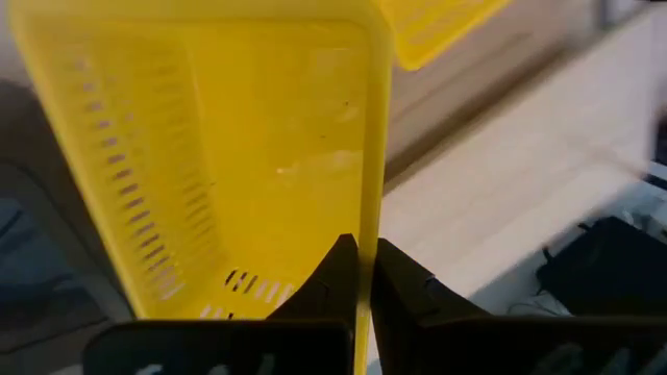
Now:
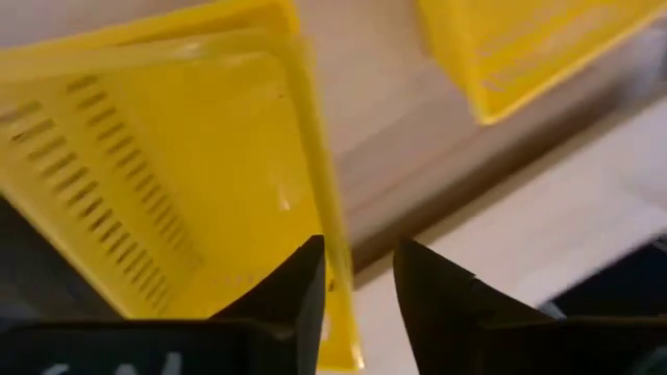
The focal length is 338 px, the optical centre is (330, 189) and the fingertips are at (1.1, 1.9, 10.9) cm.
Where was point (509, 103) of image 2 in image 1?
[426, 52]
